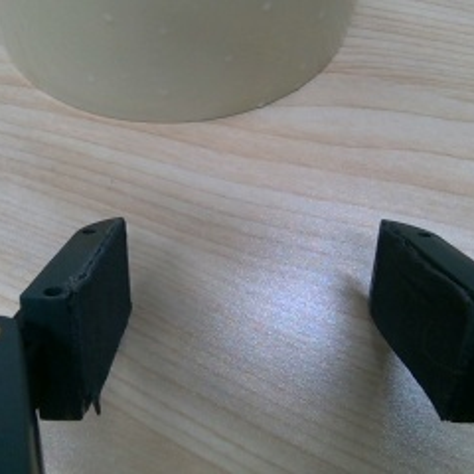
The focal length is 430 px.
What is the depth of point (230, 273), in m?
0.111
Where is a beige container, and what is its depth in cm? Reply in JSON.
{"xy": [139, 60], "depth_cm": 11.5}
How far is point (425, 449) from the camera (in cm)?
9.1
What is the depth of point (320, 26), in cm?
12.7
